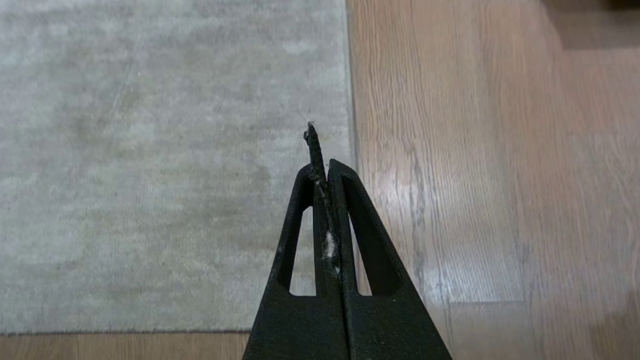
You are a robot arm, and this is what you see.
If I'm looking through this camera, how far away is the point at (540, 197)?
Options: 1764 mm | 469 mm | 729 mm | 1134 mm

729 mm

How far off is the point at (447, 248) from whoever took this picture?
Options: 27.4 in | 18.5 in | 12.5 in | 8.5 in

27.4 in

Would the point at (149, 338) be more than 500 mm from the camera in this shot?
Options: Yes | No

Yes

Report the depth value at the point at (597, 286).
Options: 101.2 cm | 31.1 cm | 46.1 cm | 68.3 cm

68.3 cm

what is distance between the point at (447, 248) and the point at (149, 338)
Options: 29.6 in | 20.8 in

20.8 in

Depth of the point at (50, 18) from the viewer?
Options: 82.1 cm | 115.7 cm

82.1 cm

